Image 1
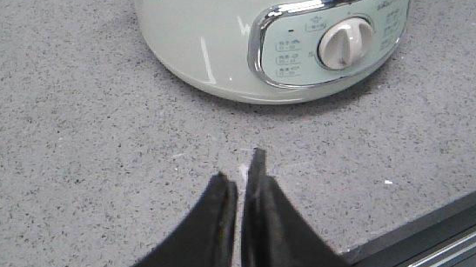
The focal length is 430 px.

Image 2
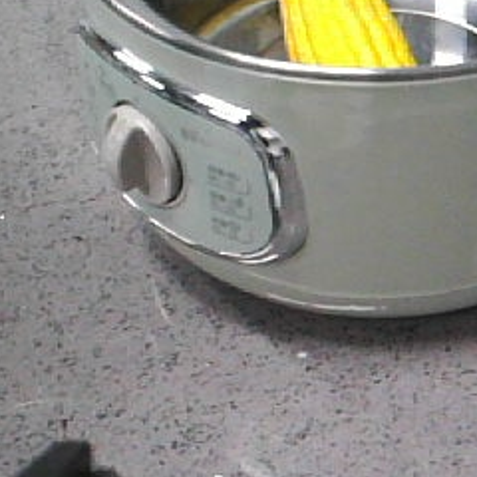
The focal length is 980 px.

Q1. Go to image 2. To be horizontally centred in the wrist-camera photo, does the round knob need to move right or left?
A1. Right.

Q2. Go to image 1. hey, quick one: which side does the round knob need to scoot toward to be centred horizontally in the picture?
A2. Left.

